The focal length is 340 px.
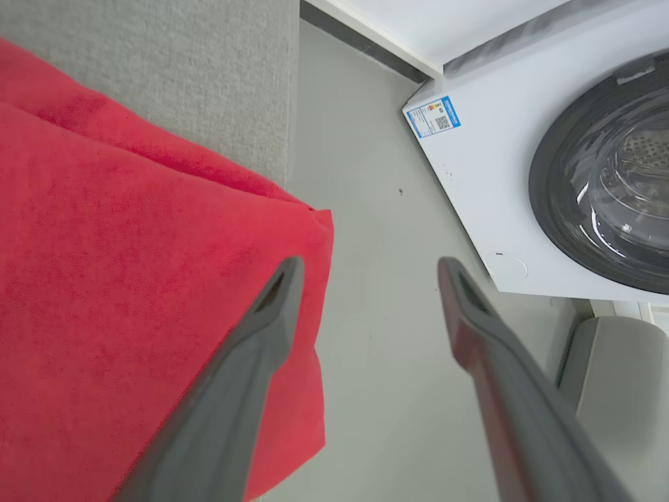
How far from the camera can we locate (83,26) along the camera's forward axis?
130 millimetres

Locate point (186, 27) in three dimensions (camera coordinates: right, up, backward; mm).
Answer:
(-66, 100, -155)

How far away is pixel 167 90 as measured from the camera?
0.503 feet

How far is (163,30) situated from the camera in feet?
0.492

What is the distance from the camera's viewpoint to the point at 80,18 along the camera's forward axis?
12.9 cm

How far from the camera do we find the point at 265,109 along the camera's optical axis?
0.190m

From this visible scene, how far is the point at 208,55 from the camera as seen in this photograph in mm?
165

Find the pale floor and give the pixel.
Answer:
(373, 209)

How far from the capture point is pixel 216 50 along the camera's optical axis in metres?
0.168

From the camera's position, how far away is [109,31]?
136mm
